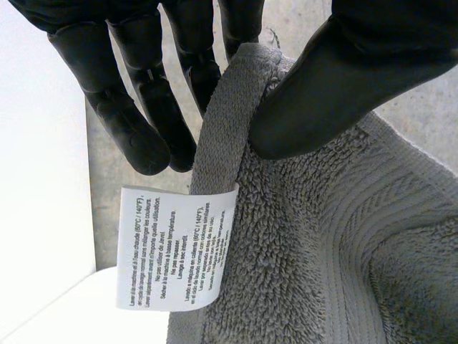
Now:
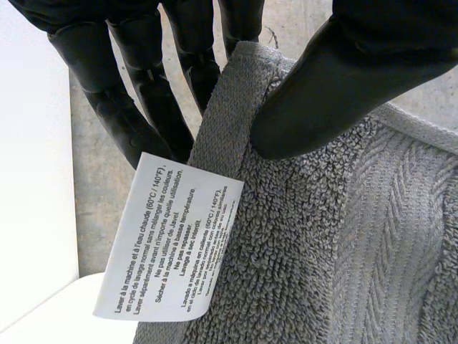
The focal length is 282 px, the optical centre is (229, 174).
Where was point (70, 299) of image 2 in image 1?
[88, 293]
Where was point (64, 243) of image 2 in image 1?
[81, 236]
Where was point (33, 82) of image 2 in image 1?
[48, 75]
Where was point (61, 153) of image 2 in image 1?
[76, 146]
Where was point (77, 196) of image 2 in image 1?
[93, 189]
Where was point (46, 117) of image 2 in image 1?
[62, 111]
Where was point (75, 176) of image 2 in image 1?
[91, 170]
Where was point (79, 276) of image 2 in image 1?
[96, 269]
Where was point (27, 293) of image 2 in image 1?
[47, 286]
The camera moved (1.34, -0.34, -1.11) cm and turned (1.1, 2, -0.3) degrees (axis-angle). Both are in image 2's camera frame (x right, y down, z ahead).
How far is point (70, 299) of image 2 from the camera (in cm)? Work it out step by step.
Same point in image 1: (88, 293)
Lens distortion: small
With the camera's turn undone = (88, 293) rotated by (-1.1, -2, 0.3) degrees = (74, 301)
Shift in x = 74 - 70 = 4 px, too small to triangulate
Depth ≈ 49.2 cm
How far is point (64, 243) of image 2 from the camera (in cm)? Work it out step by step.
Same point in image 1: (81, 236)
Lens distortion: small
With the camera's turn undone = (81, 236) rotated by (-1.1, -2, 0.3) degrees = (67, 242)
Shift in x = 67 - 64 = 3 px, too small to triangulate
Depth ≈ 57.7 cm
